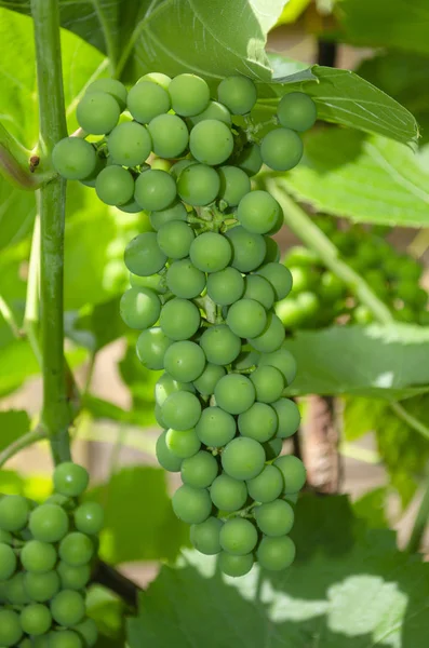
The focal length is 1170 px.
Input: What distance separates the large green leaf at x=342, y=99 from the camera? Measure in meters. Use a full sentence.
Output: The large green leaf at x=342, y=99 has a depth from the camera of 0.351 m.
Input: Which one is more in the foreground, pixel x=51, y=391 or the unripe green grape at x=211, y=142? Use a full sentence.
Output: Weighing pixel x=51, y=391 against the unripe green grape at x=211, y=142 for camera distance, the nearer is the unripe green grape at x=211, y=142.
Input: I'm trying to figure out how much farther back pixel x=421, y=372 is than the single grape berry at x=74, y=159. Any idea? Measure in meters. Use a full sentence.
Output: Relative to the camera, pixel x=421, y=372 is deeper than the single grape berry at x=74, y=159 by 0.183 m.
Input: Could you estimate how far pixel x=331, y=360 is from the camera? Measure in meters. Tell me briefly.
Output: The scene depth at pixel x=331, y=360 is 0.517 m.
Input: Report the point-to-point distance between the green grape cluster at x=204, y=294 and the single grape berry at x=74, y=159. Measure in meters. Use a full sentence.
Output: The segment joining the green grape cluster at x=204, y=294 and the single grape berry at x=74, y=159 has a length of 0.057 m.
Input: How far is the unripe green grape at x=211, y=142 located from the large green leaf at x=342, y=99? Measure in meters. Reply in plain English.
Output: Straight-line distance, the unripe green grape at x=211, y=142 to the large green leaf at x=342, y=99: 0.052 m.
